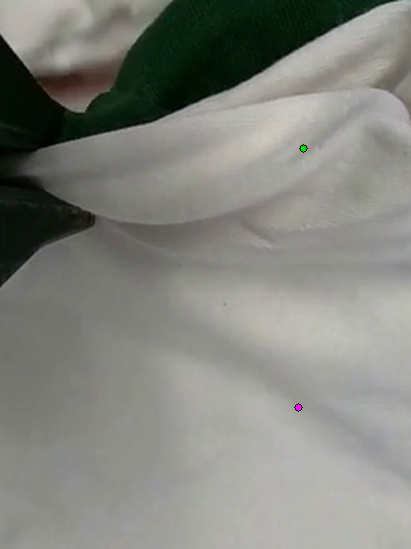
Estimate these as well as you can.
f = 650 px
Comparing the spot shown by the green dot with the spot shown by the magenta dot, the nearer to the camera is the spot shown by the green dot.
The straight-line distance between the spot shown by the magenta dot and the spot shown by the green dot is 135 millimeters.
